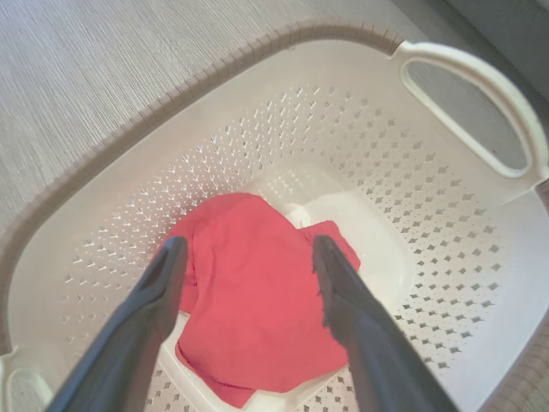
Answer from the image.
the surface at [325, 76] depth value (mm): 216
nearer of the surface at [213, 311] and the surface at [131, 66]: surface at [213, 311]
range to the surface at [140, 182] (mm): 192
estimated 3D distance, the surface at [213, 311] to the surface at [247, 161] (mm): 125
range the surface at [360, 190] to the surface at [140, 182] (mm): 201
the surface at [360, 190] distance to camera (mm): 308
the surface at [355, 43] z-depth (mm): 189
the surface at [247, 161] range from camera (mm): 260
